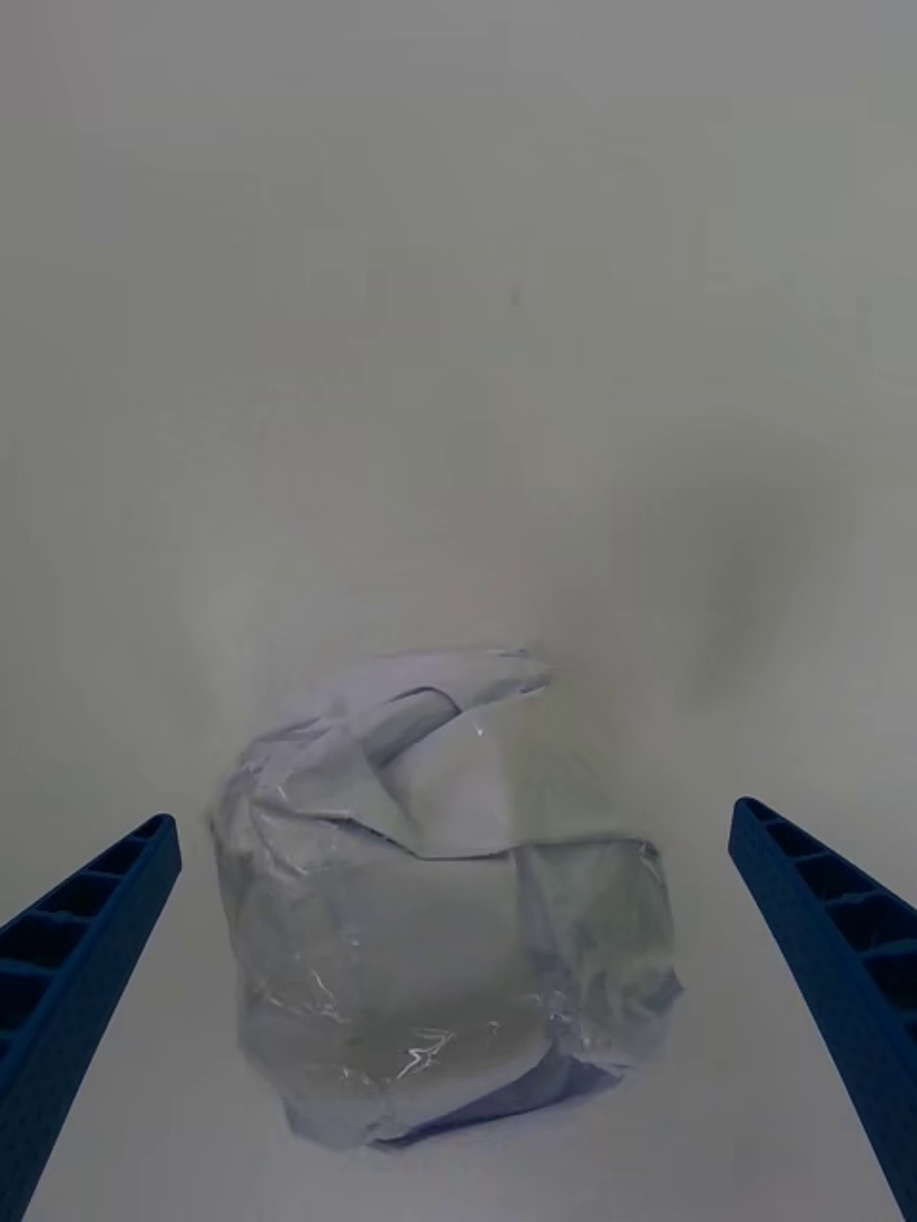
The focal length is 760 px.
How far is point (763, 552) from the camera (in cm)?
16.1
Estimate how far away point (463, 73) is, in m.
0.162
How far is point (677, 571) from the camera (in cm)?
16.1
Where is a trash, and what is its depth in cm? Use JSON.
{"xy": [446, 917], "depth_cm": 9.4}
